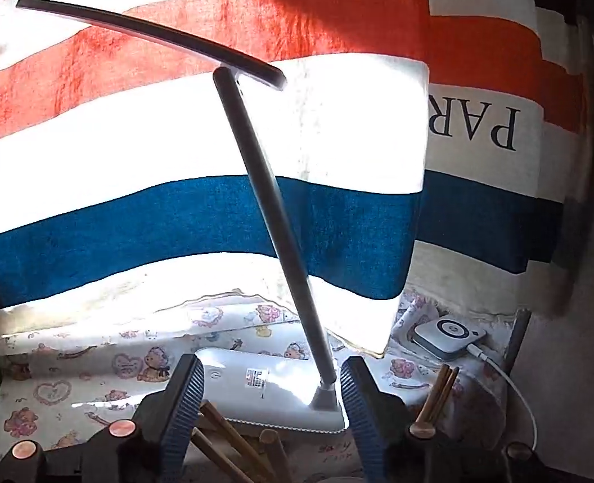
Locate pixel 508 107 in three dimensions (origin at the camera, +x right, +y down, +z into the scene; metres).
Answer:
(0.165, -0.107, 0.218)

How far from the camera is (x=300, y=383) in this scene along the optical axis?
0.251 meters

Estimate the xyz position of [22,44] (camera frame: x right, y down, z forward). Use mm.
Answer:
(-211, -166, 175)

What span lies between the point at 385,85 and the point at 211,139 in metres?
0.127

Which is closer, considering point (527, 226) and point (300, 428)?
point (300, 428)

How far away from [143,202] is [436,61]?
0.264 m

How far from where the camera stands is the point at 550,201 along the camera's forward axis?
280 millimetres

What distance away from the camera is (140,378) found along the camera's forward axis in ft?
0.841

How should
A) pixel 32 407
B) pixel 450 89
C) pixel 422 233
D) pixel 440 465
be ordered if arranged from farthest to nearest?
pixel 422 233 → pixel 450 89 → pixel 32 407 → pixel 440 465

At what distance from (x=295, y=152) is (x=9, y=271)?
250 mm

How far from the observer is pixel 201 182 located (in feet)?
0.820

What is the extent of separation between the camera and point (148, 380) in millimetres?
256

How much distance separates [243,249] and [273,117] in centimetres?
11.2

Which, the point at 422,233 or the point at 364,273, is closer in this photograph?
the point at 364,273

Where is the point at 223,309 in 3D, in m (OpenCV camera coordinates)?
(-0.067, 0.062, 0.305)

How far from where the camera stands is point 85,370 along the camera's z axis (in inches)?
9.49

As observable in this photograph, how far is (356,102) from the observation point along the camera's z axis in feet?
0.582

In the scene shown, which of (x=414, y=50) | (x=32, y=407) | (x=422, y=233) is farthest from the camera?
(x=422, y=233)

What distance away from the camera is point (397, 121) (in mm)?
180

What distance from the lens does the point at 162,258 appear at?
0.266 metres

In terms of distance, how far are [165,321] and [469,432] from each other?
1.168 ft

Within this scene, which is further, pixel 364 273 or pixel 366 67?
pixel 364 273

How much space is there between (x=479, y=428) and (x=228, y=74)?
0.423 m
